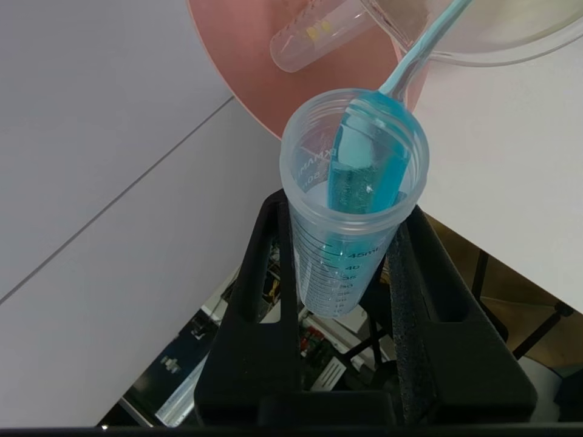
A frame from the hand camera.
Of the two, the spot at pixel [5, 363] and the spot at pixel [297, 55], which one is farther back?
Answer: The spot at pixel [5, 363].
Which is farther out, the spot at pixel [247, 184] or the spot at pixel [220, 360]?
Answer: Probably the spot at pixel [247, 184].
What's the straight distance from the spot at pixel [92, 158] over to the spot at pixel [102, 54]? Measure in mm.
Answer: I'd say 87 mm.
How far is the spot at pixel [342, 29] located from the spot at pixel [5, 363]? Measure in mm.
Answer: roughly 415 mm
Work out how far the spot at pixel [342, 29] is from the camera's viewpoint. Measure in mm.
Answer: Looks like 220 mm.
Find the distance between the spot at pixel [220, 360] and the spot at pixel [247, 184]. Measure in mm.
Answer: I'd say 519 mm.
